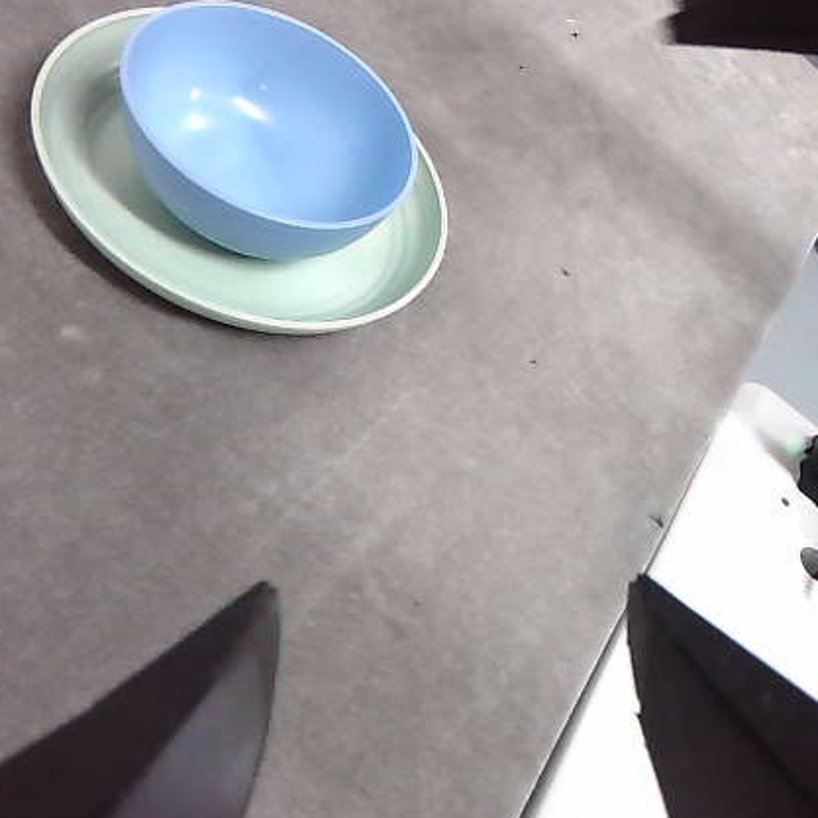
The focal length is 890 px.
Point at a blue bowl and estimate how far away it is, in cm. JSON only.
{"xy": [273, 144], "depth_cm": 47.0}
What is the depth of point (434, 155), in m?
0.542
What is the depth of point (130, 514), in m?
0.336
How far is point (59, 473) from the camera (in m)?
0.332
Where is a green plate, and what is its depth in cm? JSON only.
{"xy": [359, 283], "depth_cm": 45.2}
